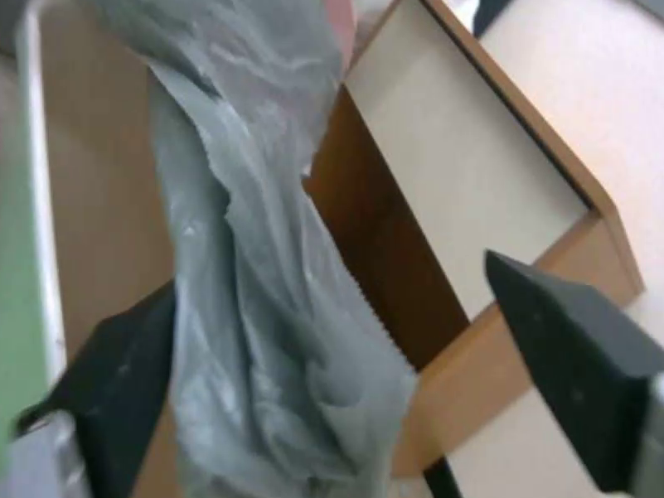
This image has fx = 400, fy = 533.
| estimated depth of pixel <374, 254> | 38.3 in. |
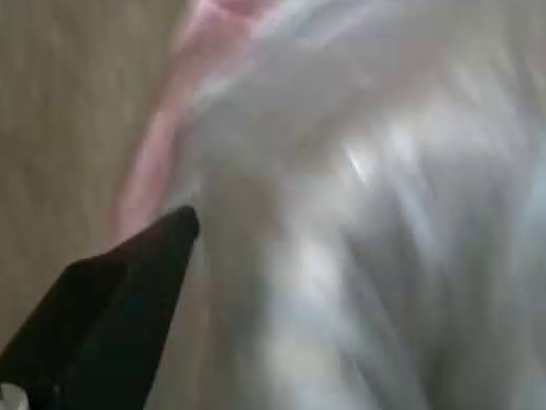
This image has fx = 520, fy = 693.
| estimated depth of pixel <125, 121> | 16.8 in. |
